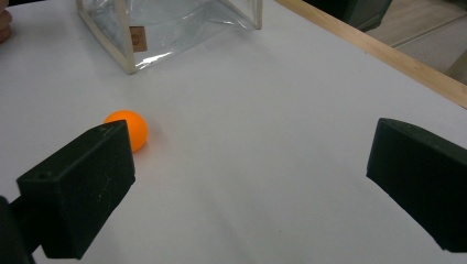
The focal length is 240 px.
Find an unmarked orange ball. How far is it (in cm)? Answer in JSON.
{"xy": [137, 124], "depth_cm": 21.9}
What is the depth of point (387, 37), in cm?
184.1
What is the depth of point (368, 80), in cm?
33.3
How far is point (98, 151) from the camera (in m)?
0.067
